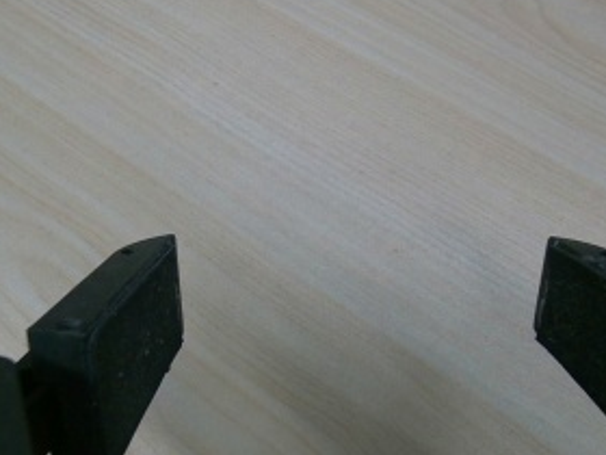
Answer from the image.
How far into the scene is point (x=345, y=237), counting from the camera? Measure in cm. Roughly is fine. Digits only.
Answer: 14
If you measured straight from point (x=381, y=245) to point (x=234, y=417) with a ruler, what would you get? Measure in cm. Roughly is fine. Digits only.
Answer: 6
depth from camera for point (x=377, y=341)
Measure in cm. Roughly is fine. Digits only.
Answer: 13
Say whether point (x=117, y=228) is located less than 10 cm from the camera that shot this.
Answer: nope
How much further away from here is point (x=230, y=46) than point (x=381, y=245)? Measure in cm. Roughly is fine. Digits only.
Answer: 3
